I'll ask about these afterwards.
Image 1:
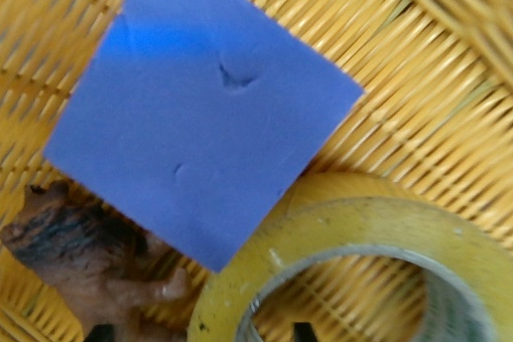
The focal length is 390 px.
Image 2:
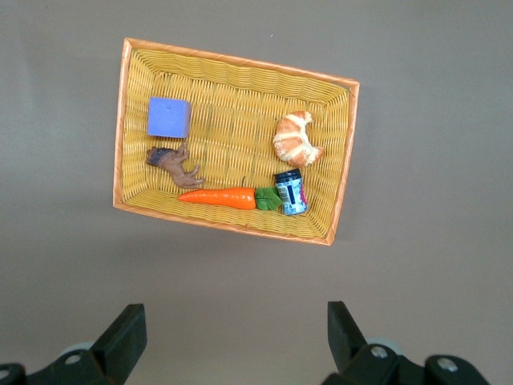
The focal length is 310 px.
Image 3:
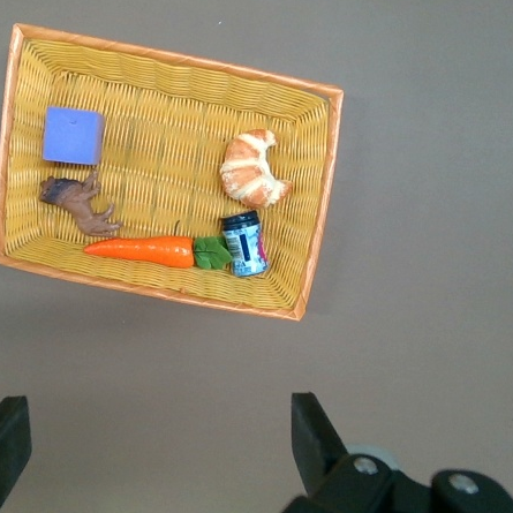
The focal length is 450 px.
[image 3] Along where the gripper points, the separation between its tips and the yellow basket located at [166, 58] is thirty-seven centimetres.
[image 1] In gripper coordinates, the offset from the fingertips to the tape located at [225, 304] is one centimetre right, three centimetres up and four centimetres back.
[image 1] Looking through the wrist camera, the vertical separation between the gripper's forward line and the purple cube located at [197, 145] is eight centimetres up.
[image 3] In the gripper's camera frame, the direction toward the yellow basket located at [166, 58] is up.
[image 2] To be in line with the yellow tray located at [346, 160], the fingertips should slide sixteen centimetres right.
